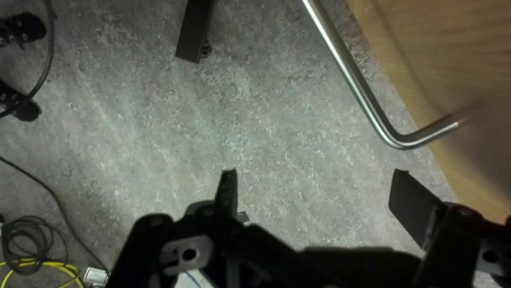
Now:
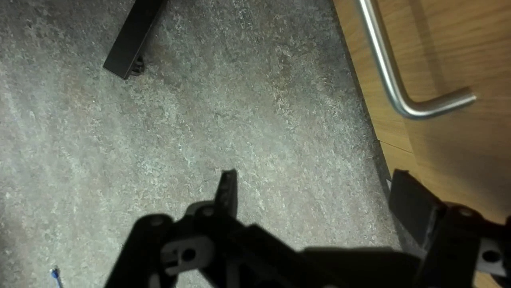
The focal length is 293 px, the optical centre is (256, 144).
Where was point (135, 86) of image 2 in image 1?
[205, 69]
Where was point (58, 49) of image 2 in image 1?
[129, 50]
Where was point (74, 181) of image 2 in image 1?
[169, 170]
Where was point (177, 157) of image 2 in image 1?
[258, 129]
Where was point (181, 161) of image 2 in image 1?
[262, 132]
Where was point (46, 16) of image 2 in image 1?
[112, 20]
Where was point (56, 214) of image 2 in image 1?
[159, 201]
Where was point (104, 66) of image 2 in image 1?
[174, 55]
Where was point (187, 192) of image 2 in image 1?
[273, 161]
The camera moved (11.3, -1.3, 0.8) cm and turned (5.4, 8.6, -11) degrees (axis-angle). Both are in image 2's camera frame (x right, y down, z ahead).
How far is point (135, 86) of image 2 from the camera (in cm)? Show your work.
Same point in image 1: (205, 69)
Lens distortion: small
Without the rotation = (205, 69) rotated by (-5.4, -8.6, 11) degrees = (173, 83)
Disparity in x = 173 - 135 = 38 px
Pixels from centre = 173 - 256 = -83 px
Depth = (focal length × move right - pixels from centre × move ahead) / disparity = (293 × 11.3 - (-83) × 0.8) / 38 = (3310.9 - (-66.4)) / 38 = 3377.3 / 38 = 88.9 cm
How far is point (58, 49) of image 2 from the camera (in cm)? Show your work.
Same point in image 1: (129, 50)
Lens distortion: small
Without the rotation = (129, 50) rotated by (-5.4, -8.6, 11) degrees = (97, 46)
Disparity in x = 97 - 58 = 39 px
Pixels from centre = 97 - 256 = -159 px
Depth = (focal length × move right - pixels from centre × move ahead) / disparity = (293 × 11.3 - (-159) × 0.8) / 39 = (3310.9 - (-127.2)) / 39 = 3438.1 / 39 = 88.2 cm
